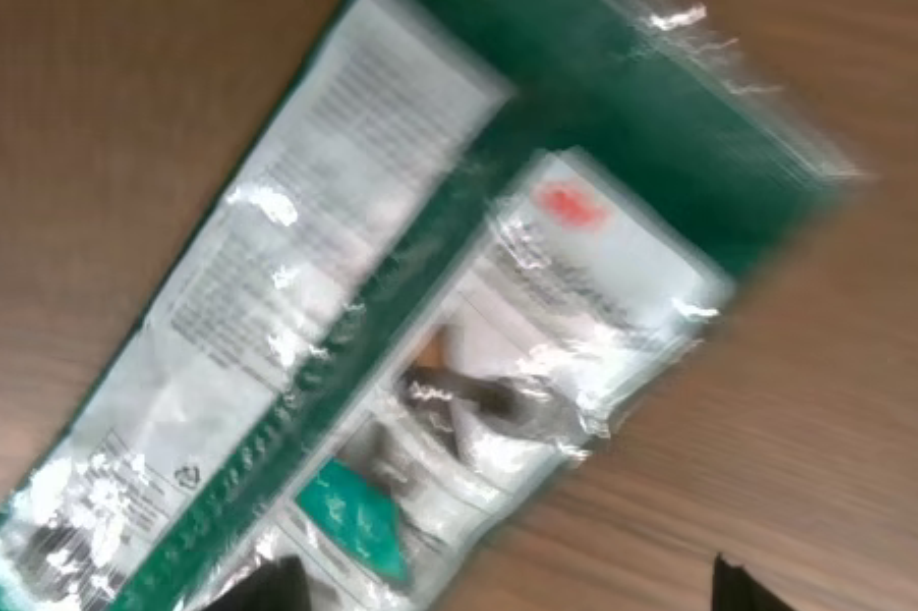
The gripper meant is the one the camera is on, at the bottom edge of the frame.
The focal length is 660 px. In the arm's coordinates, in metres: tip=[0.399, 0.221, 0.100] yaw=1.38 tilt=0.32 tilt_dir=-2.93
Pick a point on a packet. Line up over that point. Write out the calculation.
Packet: pixel (518, 190)
Where the gripper would land: (538, 429)
Error right in the image ≈ -0.006 m
Error up in the image ≈ 0.070 m
Image right, in the arm's axes = (cos(yaw), sin(yaw)) = (cos(1.38), sin(1.38)) = (0.190, 0.982)
Image up, in the arm's axes = (-sin(yaw), cos(yaw)) = (-0.982, 0.190)
Move = error right × image right + error up × image up = -0.006 × (0.190, 0.982) + 0.070 × (-0.982, 0.190) = (-0.070, 0.007) m
New position = tip + move = (0.399, 0.221) + (-0.070, 0.007) = (0.329, 0.228) m
Distance to move = √((-0.070)² + 0.007²) = 0.070 m
Lined up before moving (within 0.02 m)? 0.070 ≥ 0.02, so no
